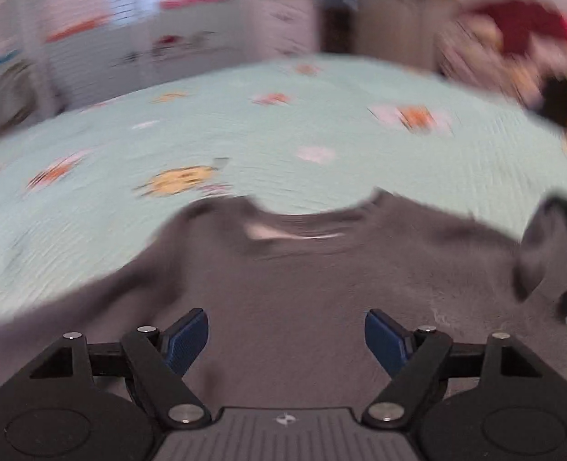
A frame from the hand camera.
Looking at pixel (517, 209) and the sweater near (299, 277), the camera sits closer to the sweater near (299, 277).
Pixel (418, 52) and pixel (501, 347) differ in depth, and the closer of them is pixel (501, 347).
From the lens, pixel (258, 168) is about 46.5 cm away.
